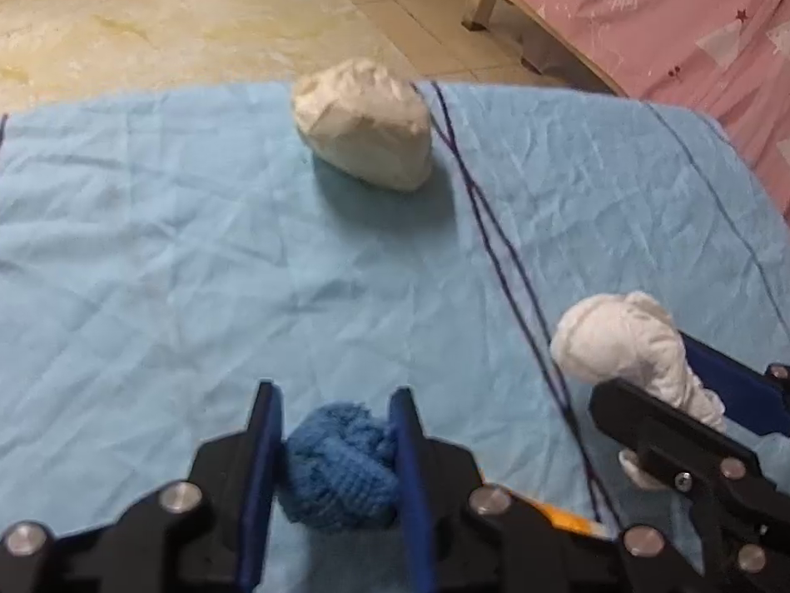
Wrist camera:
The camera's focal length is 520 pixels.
[request] Depth-wise, the tissue or the blue tablecloth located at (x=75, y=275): which comes first?
[reply] Comparing how far the tissue and the blue tablecloth are from the camera, the nearer is the tissue.
[request] In the real world, how wide is the larger white paper ball?
[reply] The real-world width of the larger white paper ball is close to 57 mm.
[request] Which is at less depth: the larger white paper ball or the crumpled blue cloth wad?
[reply] In the comparison between the larger white paper ball and the crumpled blue cloth wad, the closer to the camera is the crumpled blue cloth wad.
